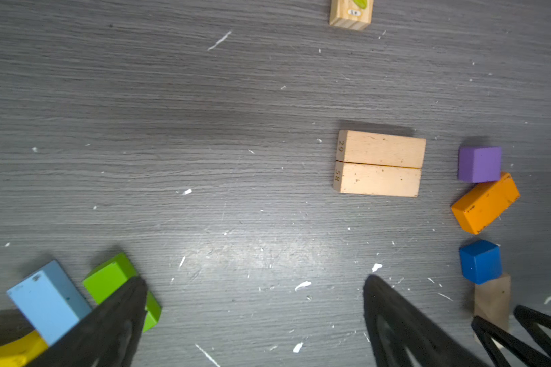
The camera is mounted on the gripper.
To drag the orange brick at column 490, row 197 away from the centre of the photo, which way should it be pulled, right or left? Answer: Right
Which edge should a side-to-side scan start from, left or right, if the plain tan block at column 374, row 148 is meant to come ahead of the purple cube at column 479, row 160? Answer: Left
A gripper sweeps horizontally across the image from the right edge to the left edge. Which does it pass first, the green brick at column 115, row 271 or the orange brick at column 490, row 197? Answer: The orange brick
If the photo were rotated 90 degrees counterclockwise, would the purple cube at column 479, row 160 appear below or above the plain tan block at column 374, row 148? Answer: Above
